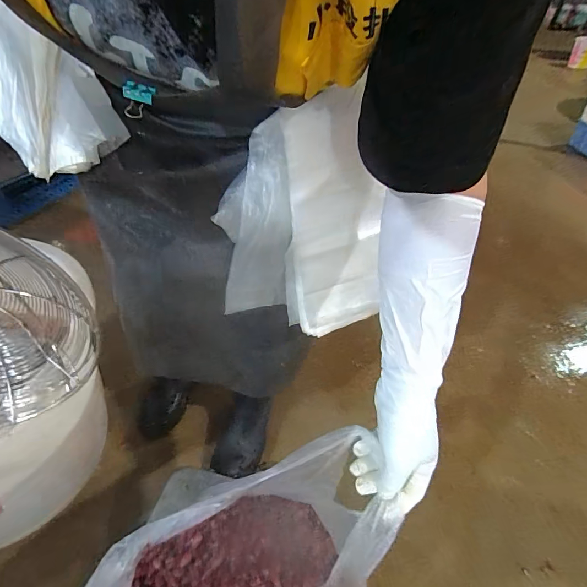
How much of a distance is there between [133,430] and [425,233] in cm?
75.1

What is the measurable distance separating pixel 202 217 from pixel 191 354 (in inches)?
11.24

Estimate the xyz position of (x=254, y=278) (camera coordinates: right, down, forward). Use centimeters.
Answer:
(-4.8, -1.9, 47.4)

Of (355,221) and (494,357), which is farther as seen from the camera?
(494,357)

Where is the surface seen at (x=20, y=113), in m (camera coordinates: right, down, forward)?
(-0.305, -0.201, 0.426)

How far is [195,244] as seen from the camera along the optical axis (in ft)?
1.75

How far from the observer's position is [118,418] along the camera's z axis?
0.82 meters

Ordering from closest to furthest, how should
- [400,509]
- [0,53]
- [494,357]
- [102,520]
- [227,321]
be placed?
[400,509] < [0,53] < [227,321] < [102,520] < [494,357]

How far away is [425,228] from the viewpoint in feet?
1.07

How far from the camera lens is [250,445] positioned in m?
0.78

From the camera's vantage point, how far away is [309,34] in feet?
0.72

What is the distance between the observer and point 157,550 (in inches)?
20.08

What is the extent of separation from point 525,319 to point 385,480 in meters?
1.06

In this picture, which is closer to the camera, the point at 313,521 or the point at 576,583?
the point at 313,521

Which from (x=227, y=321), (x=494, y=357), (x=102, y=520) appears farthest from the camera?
(x=494, y=357)

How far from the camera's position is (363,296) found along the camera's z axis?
0.52m

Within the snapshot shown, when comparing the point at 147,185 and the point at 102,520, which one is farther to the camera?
the point at 102,520

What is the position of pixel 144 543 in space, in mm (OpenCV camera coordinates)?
(-198, 332, 508)

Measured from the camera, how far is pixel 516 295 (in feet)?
4.26

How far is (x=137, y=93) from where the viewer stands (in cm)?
26.4

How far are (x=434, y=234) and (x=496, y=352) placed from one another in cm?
97.0

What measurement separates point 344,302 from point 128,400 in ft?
2.10

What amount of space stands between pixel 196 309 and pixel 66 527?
1.621ft
